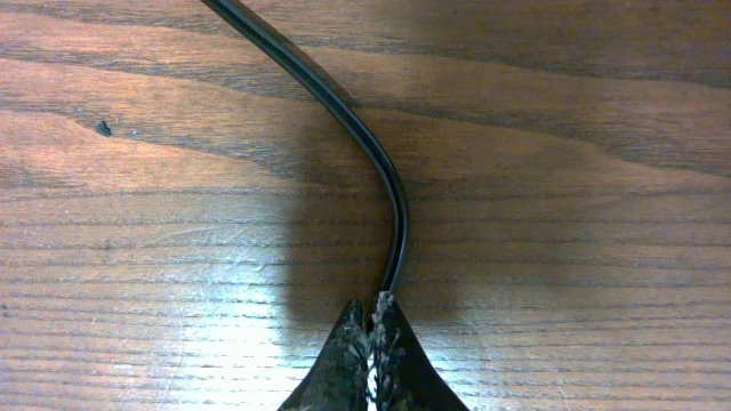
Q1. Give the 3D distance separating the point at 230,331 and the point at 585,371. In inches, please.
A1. It comes to 3.9 in.

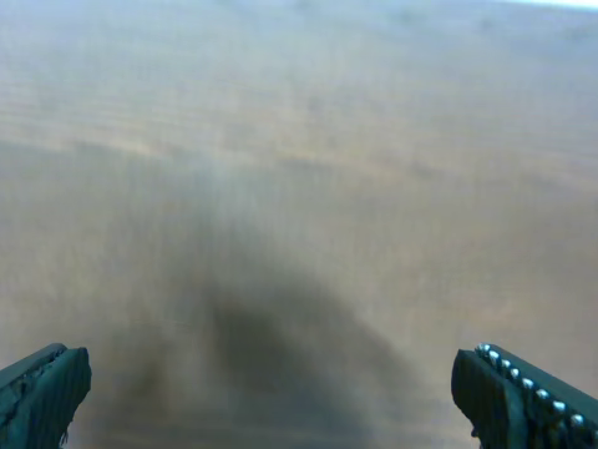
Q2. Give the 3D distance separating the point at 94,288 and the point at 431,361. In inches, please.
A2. It comes to 6.6 in.

